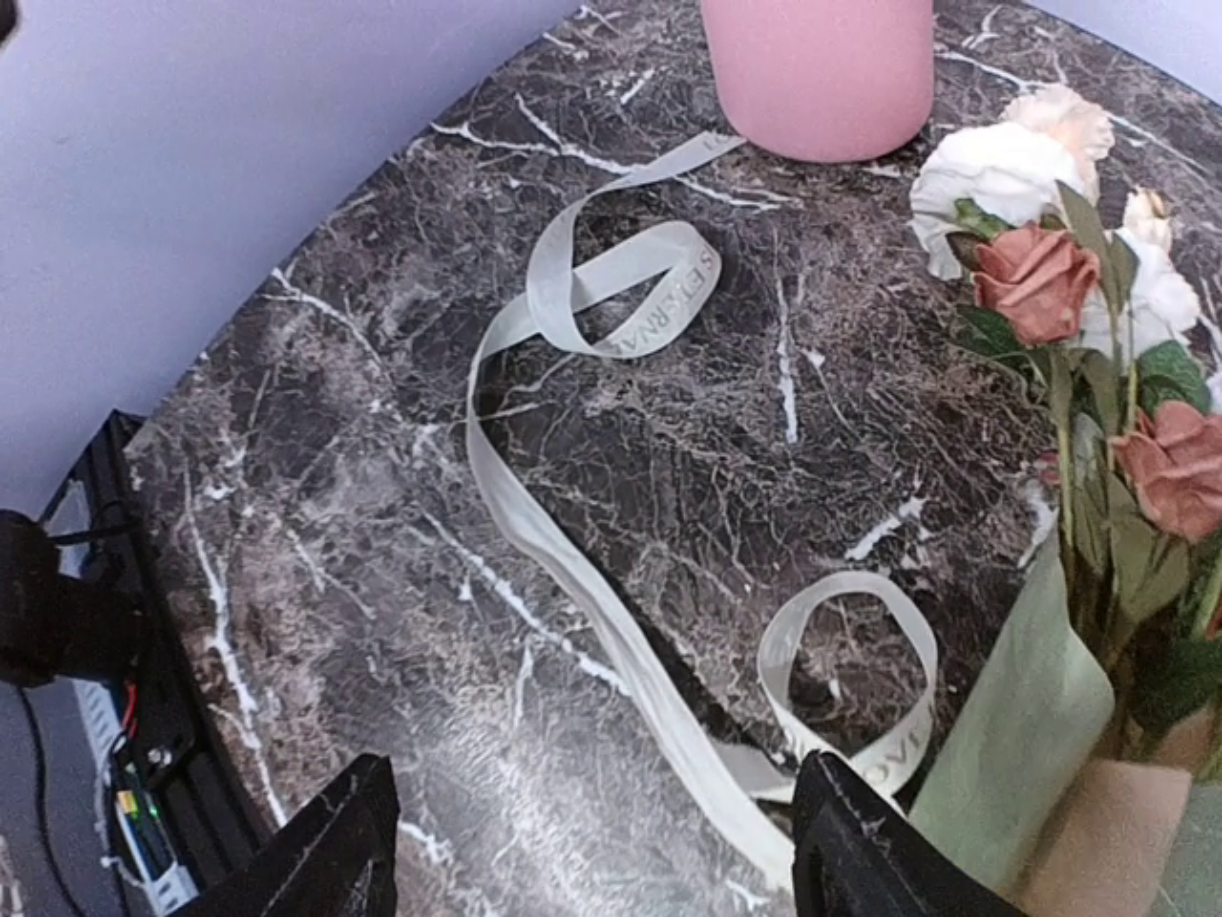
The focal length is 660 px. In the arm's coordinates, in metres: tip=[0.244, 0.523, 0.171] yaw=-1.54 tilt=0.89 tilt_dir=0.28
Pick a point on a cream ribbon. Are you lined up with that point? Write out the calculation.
Cream ribbon: pixel (722, 774)
Going straight down, the gripper lands at: (711, 753)
Gap right in the picture ≈ 0.005 m
Gap up in the picture ≈ -0.007 m
Picture right, in the arm's axes = (cos(yaw), sin(yaw)) = (cos(-1.54), sin(-1.54)) = (0.031, -1.000)
Picture up, in the arm's axes = (-sin(yaw), cos(yaw)) = (1.000, 0.031)
Move = gap right × picture right + gap up × picture up = 0.005 × (0.031, -1.000) + (-0.007) × (1.000, 0.031) = (-0.007, -0.005) m
New position = tip + move = (0.244, 0.523) + (-0.007, -0.005) = (0.237, 0.518) m
Length of the move = √((-0.007)² + (-0.005)²) = 0.009 m
Lined up (within 0.02 m)? 0.009 < 0.02, so yes
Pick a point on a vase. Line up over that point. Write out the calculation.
Vase: pixel (825, 81)
Going straight down, the gripper lands at: (711, 753)
Gap right in the picture ≈ 0.084 m
Gap up in the picture ≈ 0.273 m
Picture right, in the arm's axes = (cos(yaw), sin(yaw)) = (cos(-1.54), sin(-1.54)) = (0.031, -1.000)
Picture up, in the arm's axes = (-sin(yaw), cos(yaw)) = (1.000, 0.031)
Move = gap right × picture right + gap up × picture up = 0.084 × (0.031, -1.000) + 0.273 × (1.000, 0.031) = (0.276, -0.076) m
New position = tip + move = (0.244, 0.523) + (0.276, -0.076) = (0.520, 0.447) m
Length of the move = √(0.276² + (-0.076)²) = 0.286 m
Lined up before the move (within 0.02 m)? 0.286 ≥ 0.02, so no
